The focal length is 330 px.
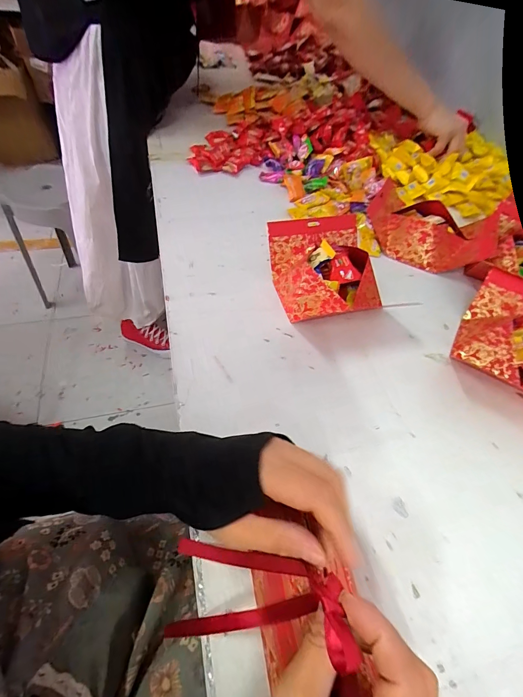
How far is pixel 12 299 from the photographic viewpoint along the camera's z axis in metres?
1.328

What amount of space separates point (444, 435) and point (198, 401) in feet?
0.824

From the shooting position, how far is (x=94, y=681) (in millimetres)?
270

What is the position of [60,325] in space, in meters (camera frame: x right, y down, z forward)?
(-0.771, -0.087, 1.278)

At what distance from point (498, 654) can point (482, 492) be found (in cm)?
11.5

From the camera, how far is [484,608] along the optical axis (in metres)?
0.252

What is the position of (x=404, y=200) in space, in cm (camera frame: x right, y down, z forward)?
(25.0, -25.9, 58.5)

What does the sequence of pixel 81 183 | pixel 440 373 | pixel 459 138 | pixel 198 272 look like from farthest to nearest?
pixel 81 183, pixel 459 138, pixel 198 272, pixel 440 373

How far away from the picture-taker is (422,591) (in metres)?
0.255

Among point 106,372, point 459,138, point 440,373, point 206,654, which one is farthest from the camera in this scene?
point 106,372

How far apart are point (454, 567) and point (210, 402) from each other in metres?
0.250

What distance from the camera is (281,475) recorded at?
18.9 cm

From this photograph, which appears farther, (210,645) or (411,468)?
(411,468)

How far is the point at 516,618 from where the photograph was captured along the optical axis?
9.82 inches

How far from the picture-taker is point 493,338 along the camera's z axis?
0.370 m

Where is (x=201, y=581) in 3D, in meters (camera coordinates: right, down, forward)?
(-0.045, 0.176, 0.252)

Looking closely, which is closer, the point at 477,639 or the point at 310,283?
the point at 477,639

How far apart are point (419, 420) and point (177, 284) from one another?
0.328 m

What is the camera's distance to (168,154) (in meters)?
0.643

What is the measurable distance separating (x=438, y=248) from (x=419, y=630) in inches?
17.53

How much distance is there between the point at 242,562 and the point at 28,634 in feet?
0.672

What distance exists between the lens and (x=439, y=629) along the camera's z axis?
24.1cm
